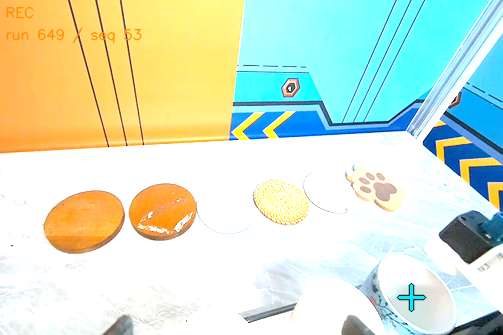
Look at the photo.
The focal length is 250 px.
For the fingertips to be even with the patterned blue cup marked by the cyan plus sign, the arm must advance 0.152 metres.
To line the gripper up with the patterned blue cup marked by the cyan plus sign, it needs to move 0.215 metres right.
